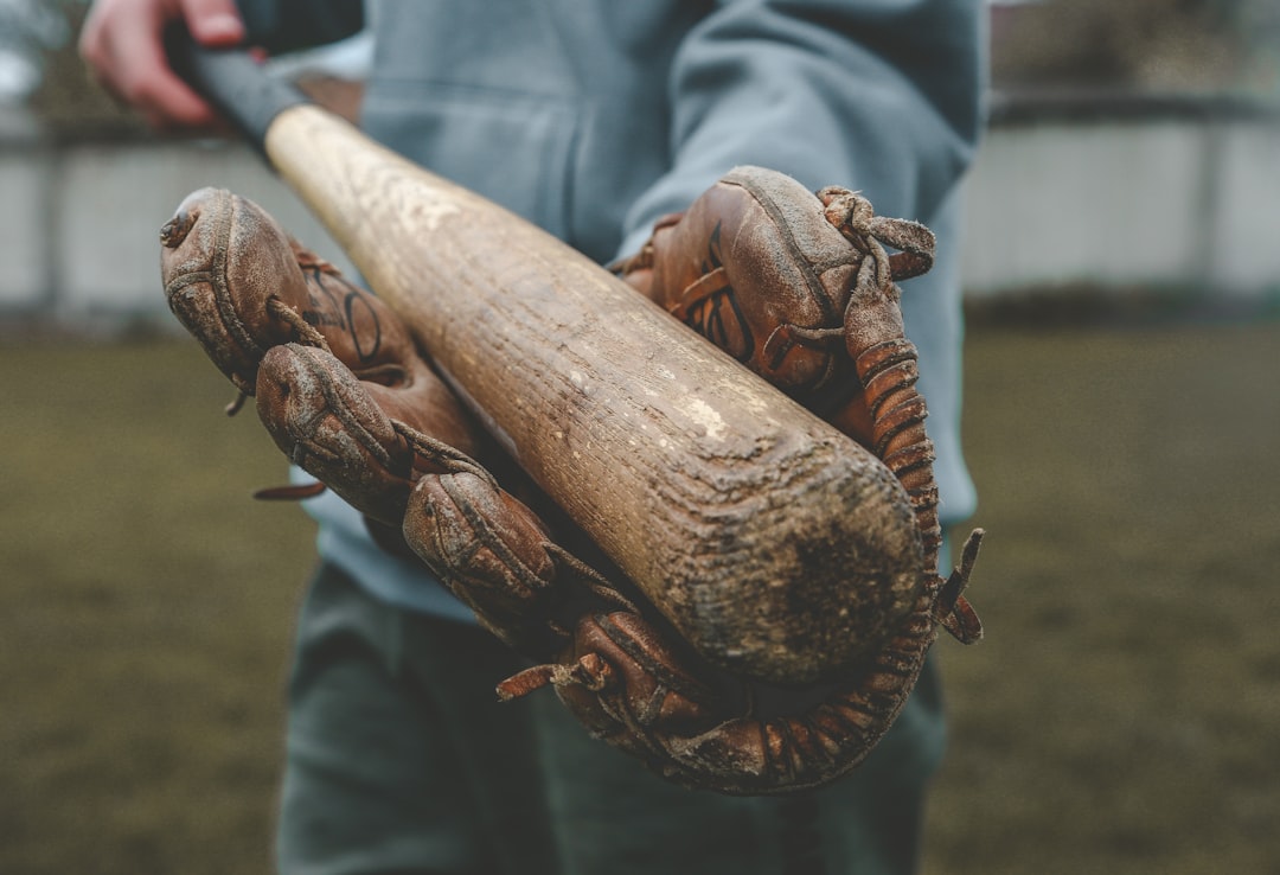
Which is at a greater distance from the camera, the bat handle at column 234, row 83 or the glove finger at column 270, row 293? The bat handle
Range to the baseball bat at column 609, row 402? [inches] Approx. 21.6 inches
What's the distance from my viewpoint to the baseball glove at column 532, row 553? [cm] Approx. 54.5 centimetres
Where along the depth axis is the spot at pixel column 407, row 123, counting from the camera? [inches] Approx. 33.0 inches
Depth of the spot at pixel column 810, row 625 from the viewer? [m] Approx. 0.501 metres
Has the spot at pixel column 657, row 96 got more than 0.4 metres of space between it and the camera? Yes
